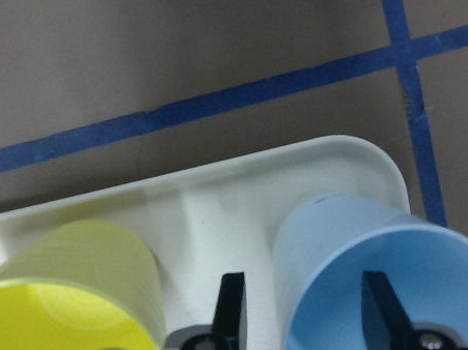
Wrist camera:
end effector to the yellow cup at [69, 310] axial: 48 mm
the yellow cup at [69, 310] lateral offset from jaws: Left by 100 mm
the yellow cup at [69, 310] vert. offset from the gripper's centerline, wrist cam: Down by 28 mm
